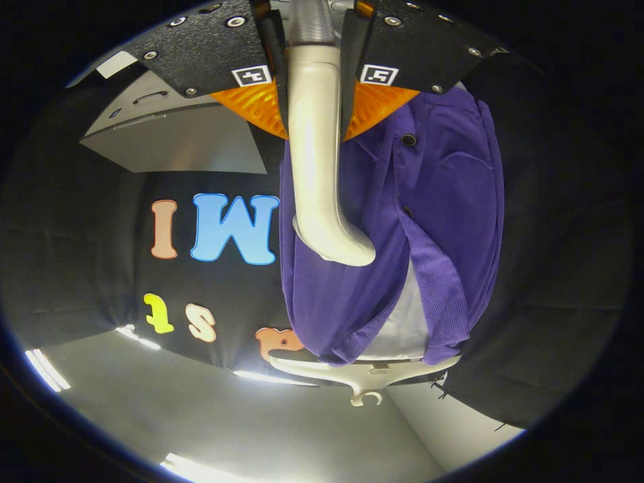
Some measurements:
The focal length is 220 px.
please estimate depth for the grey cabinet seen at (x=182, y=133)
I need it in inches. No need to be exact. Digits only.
13
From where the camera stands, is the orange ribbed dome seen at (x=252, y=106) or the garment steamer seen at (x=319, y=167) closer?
orange ribbed dome
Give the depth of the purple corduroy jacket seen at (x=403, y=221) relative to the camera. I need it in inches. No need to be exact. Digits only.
10
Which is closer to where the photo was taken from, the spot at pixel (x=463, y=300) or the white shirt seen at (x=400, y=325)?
spot at pixel (x=463, y=300)
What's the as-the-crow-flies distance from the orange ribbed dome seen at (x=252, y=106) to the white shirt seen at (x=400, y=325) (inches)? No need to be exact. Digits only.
14
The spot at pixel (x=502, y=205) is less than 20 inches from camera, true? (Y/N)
Y
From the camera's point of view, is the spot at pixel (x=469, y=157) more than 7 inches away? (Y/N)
Y
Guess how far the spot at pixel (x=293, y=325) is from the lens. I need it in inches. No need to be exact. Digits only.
12
